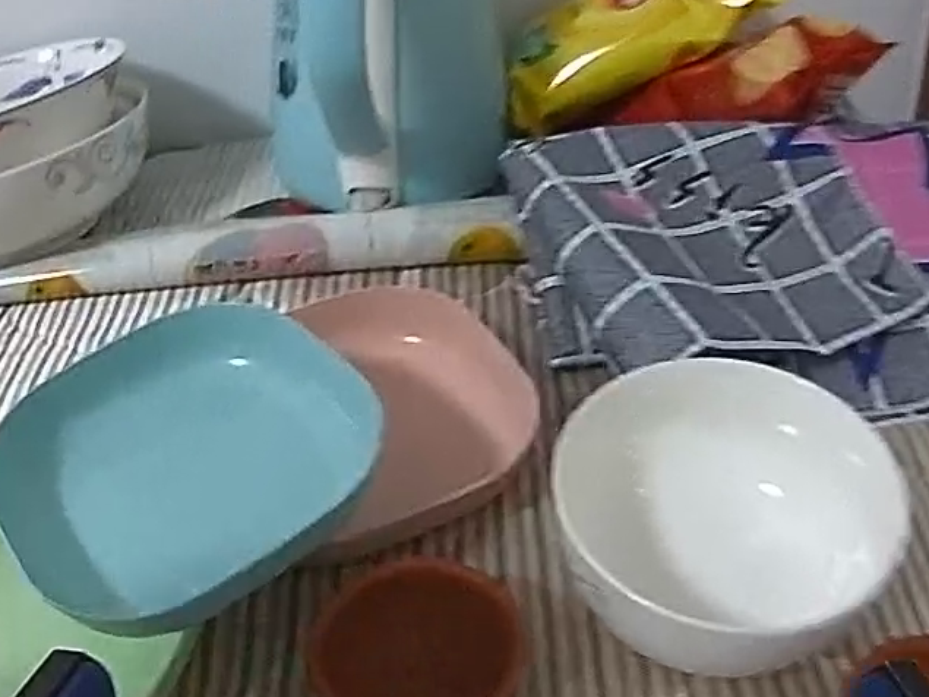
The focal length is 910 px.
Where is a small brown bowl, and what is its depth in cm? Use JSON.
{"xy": [419, 650], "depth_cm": 30.6}
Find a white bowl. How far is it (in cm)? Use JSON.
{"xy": [727, 505], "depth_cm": 33.4}
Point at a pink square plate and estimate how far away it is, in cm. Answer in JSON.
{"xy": [460, 406], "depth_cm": 40.5}
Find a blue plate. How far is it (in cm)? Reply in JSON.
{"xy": [199, 451], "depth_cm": 33.7}
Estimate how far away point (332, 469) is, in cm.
31.3
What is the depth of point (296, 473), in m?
0.32
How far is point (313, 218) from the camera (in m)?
0.47
